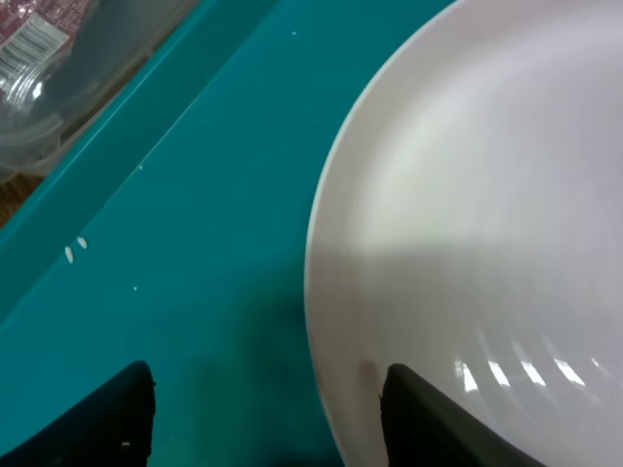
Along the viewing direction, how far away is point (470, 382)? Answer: 11.2 centimeters
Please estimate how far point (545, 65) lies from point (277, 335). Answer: 10.8 centimeters
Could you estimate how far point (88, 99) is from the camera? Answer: 15.5 centimeters
